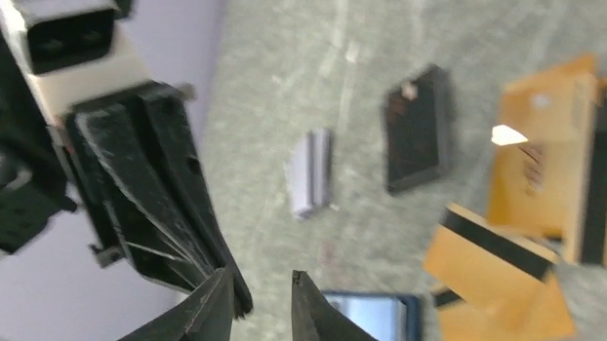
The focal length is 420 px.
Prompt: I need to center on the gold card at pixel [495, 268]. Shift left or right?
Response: Right

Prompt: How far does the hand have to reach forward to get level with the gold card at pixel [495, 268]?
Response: 6.8 cm

